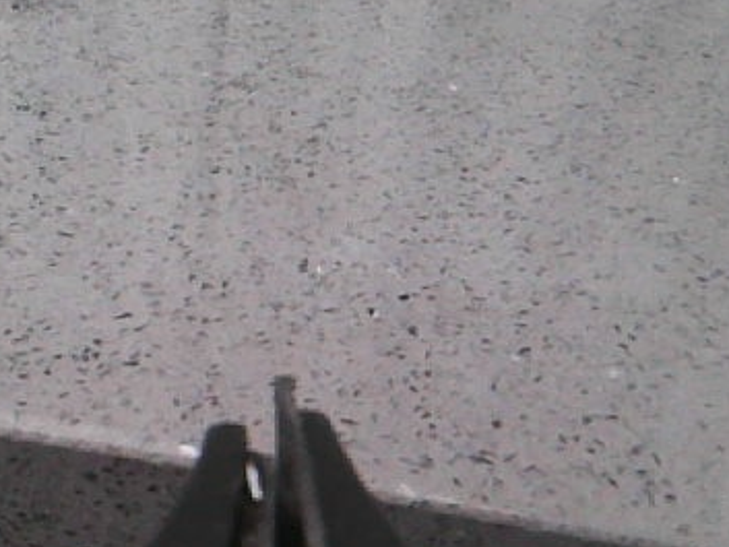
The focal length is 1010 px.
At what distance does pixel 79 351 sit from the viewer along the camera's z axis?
0.20 m

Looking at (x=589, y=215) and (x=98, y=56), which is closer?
(x=589, y=215)

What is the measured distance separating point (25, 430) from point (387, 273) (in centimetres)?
9.1

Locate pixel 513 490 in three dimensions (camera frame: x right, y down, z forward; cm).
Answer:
(2.6, 3.9, 19.1)

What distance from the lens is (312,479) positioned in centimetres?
9.7

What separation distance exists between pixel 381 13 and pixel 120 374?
7.87 inches

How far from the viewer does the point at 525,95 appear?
31.9cm

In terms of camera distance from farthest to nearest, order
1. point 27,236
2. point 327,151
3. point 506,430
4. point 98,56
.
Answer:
point 98,56 → point 327,151 → point 27,236 → point 506,430

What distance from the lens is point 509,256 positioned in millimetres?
249

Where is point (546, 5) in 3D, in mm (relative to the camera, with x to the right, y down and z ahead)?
(67, -99, 381)

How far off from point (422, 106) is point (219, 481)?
22.1cm

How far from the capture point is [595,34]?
0.37 meters

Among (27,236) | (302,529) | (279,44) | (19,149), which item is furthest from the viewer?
(279,44)

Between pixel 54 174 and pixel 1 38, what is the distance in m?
0.08

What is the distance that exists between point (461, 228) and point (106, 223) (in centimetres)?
8.7

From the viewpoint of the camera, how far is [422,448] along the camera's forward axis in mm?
196

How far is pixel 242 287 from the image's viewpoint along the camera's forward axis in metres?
0.22

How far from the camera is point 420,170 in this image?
0.28 metres

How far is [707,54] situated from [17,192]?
24.5 cm

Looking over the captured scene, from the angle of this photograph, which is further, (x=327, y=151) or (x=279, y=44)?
(x=279, y=44)

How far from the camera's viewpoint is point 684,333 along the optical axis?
0.24 m

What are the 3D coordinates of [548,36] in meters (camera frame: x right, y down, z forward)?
(0.063, -0.082, 0.359)

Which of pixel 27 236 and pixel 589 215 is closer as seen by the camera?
pixel 27 236
